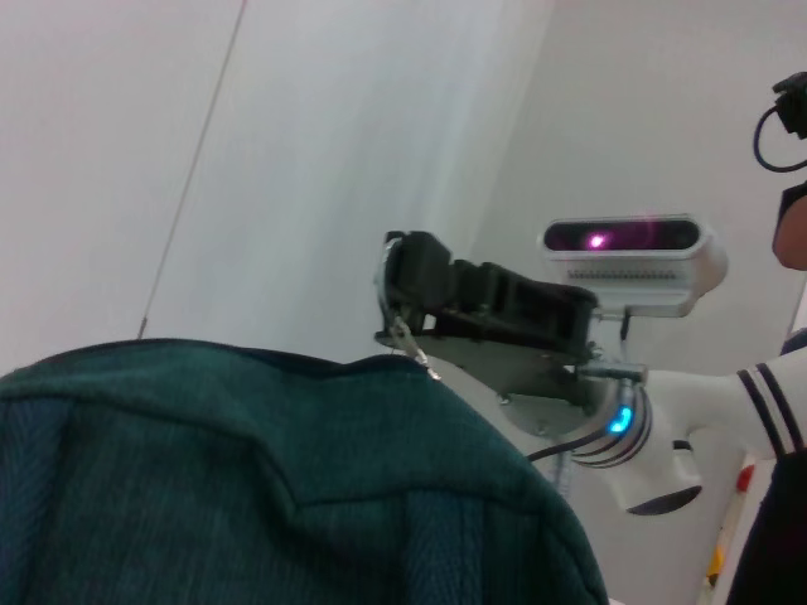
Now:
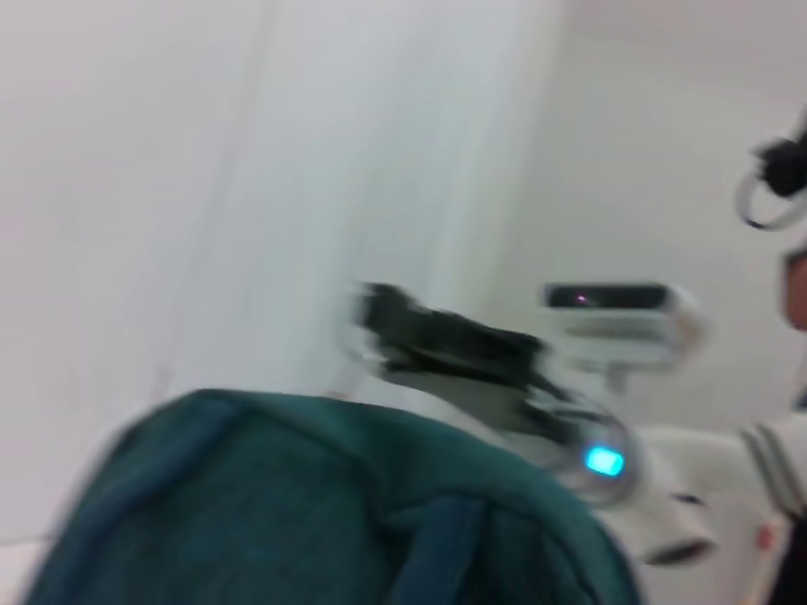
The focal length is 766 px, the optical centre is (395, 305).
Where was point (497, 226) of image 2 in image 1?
[488, 167]
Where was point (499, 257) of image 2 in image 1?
[491, 200]
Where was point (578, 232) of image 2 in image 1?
[571, 173]
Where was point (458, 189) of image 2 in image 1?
[449, 129]
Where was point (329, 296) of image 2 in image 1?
[319, 242]
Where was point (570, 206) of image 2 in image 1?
[563, 146]
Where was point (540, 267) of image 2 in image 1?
[532, 210]
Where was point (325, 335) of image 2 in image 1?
[315, 283]
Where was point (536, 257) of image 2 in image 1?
[528, 200]
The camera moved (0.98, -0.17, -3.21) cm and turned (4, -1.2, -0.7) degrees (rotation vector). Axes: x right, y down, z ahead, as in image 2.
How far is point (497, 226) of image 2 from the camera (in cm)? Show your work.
Match in image 1: (488, 167)
Lens distortion: small
Without the rotation = (488, 167) rotated by (-4, 1.2, 0.7) degrees = (505, 223)
Shift in x = 505 − 497 = 8 px, too small to triangulate
Depth by eye ≈ 147.7 cm
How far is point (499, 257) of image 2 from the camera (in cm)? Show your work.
Match in image 1: (491, 200)
Lens distortion: small
Without the rotation = (491, 200) rotated by (-4, 1.2, 0.7) degrees = (508, 255)
Shift in x = 508 − 499 = 9 px, too small to triangulate
Depth by eye ≈ 147.3 cm
